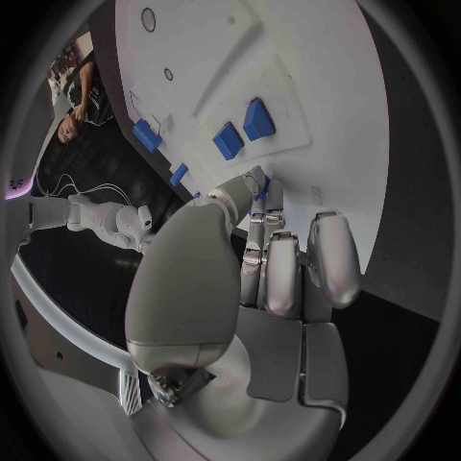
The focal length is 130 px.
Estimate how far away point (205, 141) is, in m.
0.136
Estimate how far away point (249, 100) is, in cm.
7.1
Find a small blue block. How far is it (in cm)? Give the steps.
Pixel: (228, 139)
Edge pixels: (221, 130), (236, 153)
Size in the image = √((236 - 221)² + (153 - 130)²) = 27 px
Physical size ≈ 2.0 cm
Distance from the camera = focal length × physical size / size in the image = 130 × 2.0 / 27 = 9.6 cm
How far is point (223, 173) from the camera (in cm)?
17.8
